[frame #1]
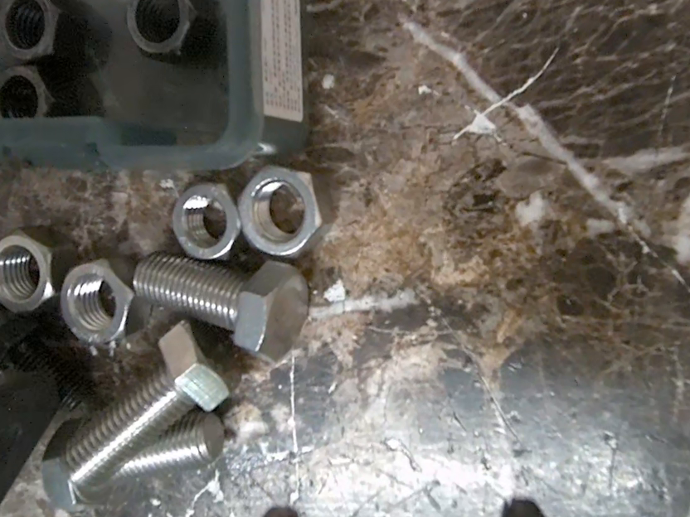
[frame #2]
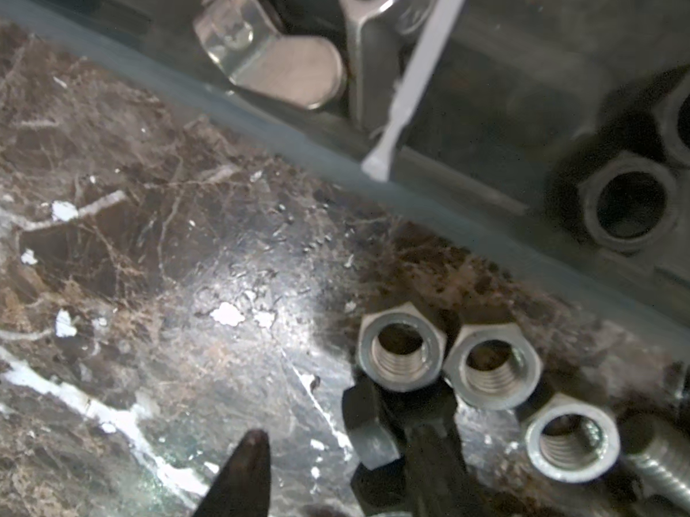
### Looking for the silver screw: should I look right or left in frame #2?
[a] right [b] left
[a] right

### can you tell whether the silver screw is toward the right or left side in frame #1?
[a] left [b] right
[a] left

